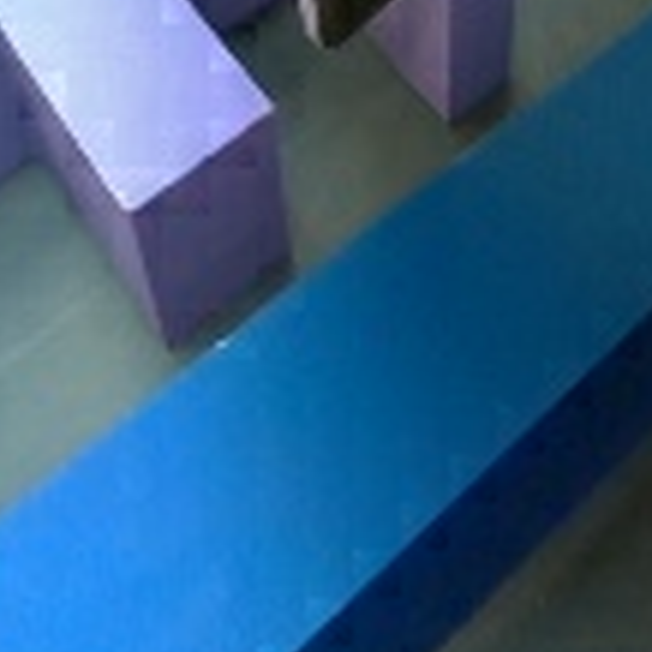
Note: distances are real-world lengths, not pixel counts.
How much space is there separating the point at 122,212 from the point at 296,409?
51 millimetres

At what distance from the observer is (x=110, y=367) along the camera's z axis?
0.19 m

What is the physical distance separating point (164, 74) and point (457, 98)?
65 mm

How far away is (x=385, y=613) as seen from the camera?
0.13 meters

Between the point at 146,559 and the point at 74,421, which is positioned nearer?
the point at 146,559

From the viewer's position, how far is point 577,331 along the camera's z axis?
5.47 inches

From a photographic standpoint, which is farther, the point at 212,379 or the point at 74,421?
the point at 74,421

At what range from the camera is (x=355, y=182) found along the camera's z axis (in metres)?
0.21

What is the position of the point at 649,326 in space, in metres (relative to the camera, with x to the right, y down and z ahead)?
(0.051, 0.000, 0.143)

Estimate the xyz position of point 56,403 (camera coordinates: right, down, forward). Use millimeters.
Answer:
(-50, 11, 186)

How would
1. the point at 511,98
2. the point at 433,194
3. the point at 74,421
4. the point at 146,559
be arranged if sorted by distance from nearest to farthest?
the point at 146,559, the point at 433,194, the point at 74,421, the point at 511,98

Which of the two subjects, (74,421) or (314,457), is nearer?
(314,457)

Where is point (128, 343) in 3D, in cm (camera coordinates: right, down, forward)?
(-3.8, 0.3, 19.1)

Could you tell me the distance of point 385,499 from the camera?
129 mm

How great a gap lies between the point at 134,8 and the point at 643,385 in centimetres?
11.1

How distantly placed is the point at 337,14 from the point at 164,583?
0.294ft

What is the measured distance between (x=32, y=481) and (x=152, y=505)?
0.06 m

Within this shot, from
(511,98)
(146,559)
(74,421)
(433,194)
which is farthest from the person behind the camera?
(511,98)

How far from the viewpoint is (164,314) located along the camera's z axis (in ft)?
0.60

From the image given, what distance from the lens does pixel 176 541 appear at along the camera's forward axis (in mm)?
129

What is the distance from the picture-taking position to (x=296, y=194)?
0.21 m

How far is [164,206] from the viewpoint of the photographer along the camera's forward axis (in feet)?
0.56
